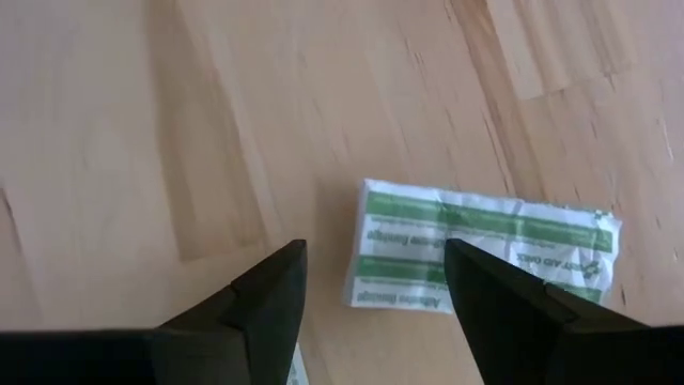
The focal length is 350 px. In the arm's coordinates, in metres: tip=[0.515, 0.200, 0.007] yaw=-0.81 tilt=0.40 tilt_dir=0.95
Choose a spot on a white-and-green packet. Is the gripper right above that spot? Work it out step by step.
White-and-green packet: at (559, 241)
Where the gripper would land: (378, 249)
Offset right in the picture: about 0.062 m
Offset up in the picture: about 0.003 m
Picture right, in the arm's axes = (cos(yaw), sin(yaw)) = (cos(-0.81), sin(-0.81)) = (0.689, -0.724)
Picture up, in the arm's axes = (-sin(yaw), cos(yaw)) = (0.724, 0.689)
Move = offset right * picture right + offset up * picture up = 0.062 * (0.689, -0.724) + 0.003 * (0.724, 0.689) = (0.045, -0.043) m
New position = tip + move = (0.515, 0.200) + (0.045, -0.043) = (0.560, 0.157) m
Distance to move = sqrt(0.045^2 + (-0.043)^2) = 0.062 m
Lined up (within 0.02 m)? 0.062 >= 0.02, so no
